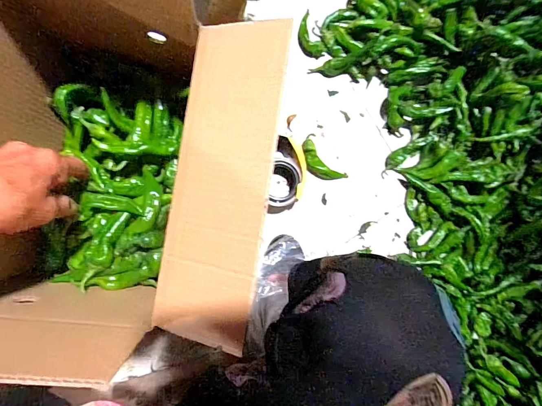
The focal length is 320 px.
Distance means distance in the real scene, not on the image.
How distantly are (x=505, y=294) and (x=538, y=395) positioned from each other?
0.180 m

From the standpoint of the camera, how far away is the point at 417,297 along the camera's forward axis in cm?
23.1

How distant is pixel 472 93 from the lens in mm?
618

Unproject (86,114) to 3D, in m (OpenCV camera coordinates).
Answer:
(-0.225, -0.108, 0.392)

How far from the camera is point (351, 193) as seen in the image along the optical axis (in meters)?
0.647

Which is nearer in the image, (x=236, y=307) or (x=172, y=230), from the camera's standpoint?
(x=236, y=307)

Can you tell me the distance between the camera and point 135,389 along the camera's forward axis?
0.566 meters

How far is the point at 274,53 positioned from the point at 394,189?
1.552 feet

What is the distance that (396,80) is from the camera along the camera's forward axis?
0.647m

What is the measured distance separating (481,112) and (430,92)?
10.0 centimetres

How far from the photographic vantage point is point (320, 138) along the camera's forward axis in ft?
2.117

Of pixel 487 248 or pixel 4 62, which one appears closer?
pixel 4 62

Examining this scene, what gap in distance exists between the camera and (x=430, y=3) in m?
0.594

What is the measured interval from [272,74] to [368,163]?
43.0 cm

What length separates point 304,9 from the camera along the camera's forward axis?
63.7 cm

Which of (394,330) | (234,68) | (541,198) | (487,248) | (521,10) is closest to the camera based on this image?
(394,330)

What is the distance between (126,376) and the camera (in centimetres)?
58.2

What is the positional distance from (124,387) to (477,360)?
26.93 inches

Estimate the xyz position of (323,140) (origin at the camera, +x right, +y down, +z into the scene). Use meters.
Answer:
(0.105, -0.125, 0.646)

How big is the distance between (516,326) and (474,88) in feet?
1.566

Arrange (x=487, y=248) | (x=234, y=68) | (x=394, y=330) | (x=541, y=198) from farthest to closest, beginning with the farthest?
(x=487, y=248) > (x=541, y=198) > (x=234, y=68) > (x=394, y=330)

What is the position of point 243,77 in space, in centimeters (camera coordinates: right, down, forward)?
(-2.5, -11.2, 28.7)

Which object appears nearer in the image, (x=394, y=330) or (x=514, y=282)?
(x=394, y=330)
